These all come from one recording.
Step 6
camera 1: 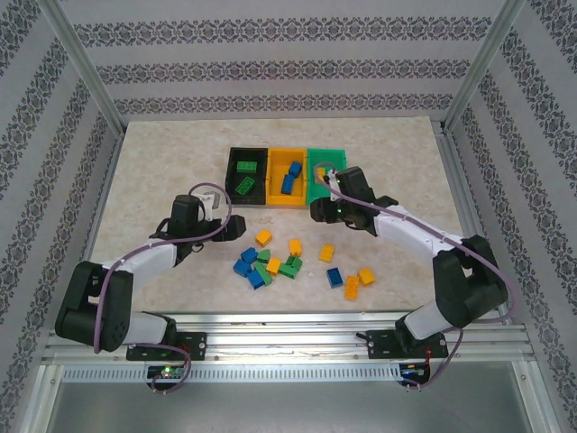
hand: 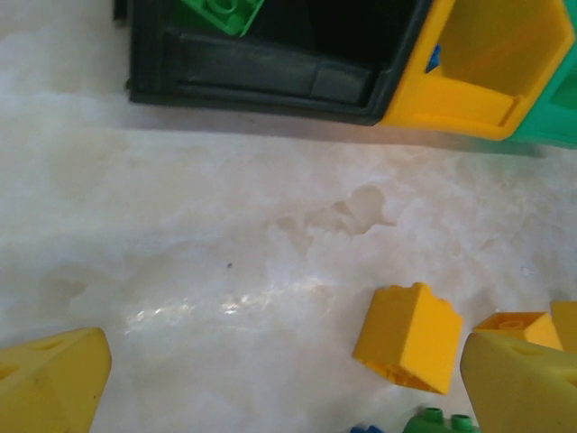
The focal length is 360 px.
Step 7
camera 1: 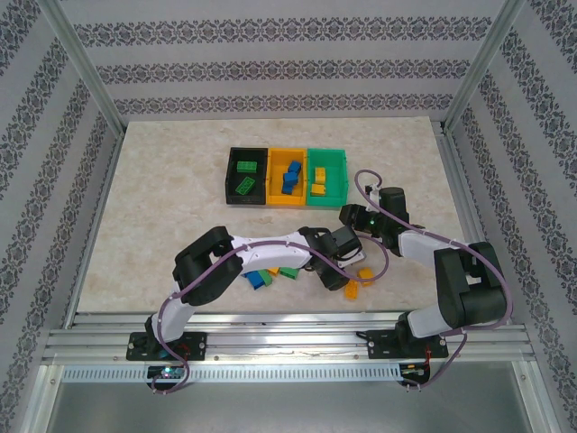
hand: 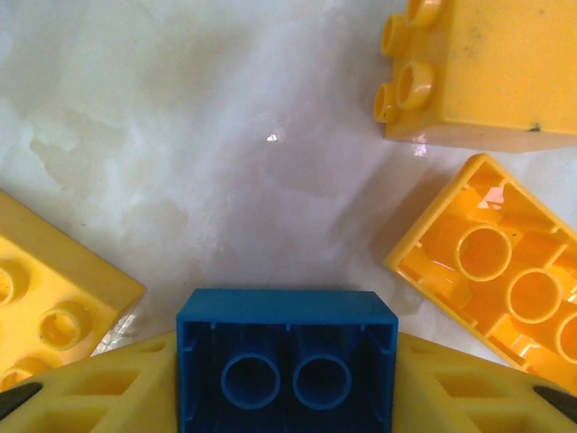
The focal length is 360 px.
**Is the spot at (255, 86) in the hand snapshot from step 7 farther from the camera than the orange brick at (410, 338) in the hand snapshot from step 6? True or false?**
false

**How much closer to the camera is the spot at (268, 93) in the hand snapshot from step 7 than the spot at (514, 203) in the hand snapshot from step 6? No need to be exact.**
191 millimetres

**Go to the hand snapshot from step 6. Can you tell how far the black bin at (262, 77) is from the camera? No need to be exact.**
142 millimetres

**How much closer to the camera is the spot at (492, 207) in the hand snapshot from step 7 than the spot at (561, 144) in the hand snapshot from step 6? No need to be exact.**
198 millimetres

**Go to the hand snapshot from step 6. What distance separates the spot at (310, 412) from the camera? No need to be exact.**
158 millimetres

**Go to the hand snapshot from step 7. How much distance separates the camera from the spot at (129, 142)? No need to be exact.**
92 millimetres

